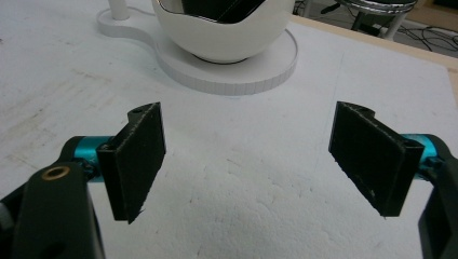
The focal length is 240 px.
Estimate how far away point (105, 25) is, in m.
0.284
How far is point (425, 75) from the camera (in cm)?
28.5
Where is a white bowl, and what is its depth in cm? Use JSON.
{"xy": [221, 42], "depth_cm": 19.8}
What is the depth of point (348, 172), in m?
0.099
